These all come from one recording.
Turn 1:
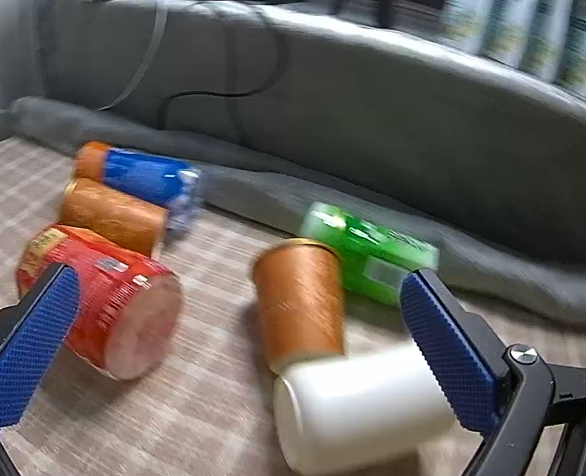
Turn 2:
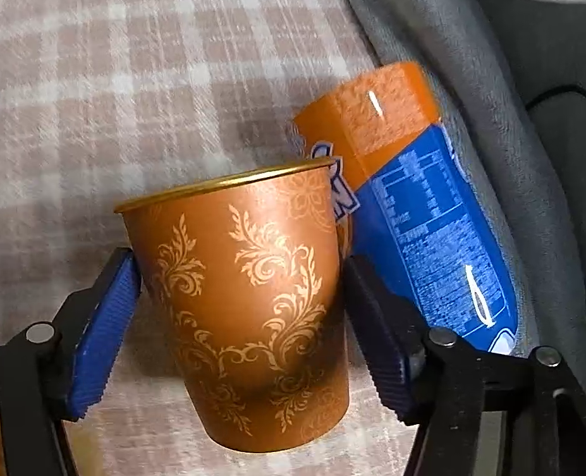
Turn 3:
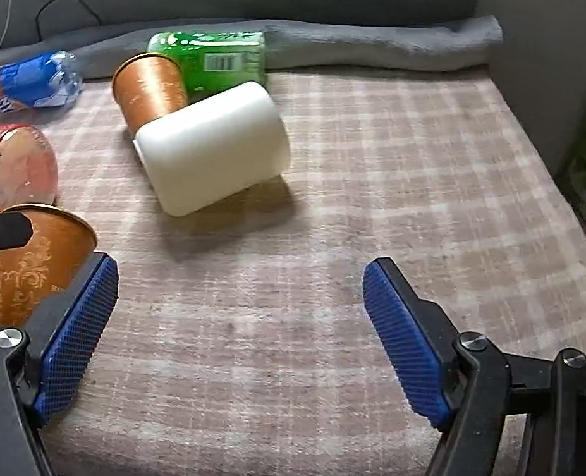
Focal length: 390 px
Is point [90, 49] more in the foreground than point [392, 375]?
No.
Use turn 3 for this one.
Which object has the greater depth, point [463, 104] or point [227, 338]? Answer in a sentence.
Of point [463, 104] and point [227, 338], the one farther from the camera is point [463, 104].
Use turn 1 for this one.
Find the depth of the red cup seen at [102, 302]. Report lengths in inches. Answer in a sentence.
Seen from the camera, the red cup seen at [102, 302] lies at a depth of 7.7 inches.
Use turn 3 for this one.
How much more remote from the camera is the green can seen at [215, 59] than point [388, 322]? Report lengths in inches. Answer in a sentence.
Relative to the camera, the green can seen at [215, 59] is deeper than point [388, 322] by 9.0 inches.
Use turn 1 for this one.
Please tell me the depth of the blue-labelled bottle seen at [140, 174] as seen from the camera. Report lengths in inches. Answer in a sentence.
The estimated depth of the blue-labelled bottle seen at [140, 174] from the camera is 13.1 inches.
